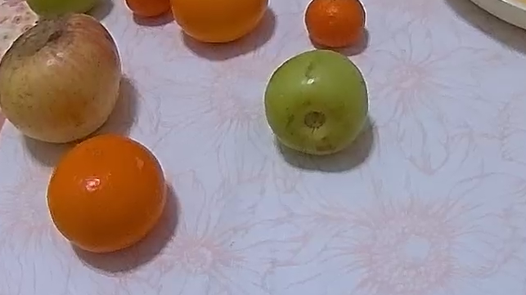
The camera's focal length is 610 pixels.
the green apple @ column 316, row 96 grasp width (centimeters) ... 5.1
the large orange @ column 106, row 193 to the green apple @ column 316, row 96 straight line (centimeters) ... 11.0
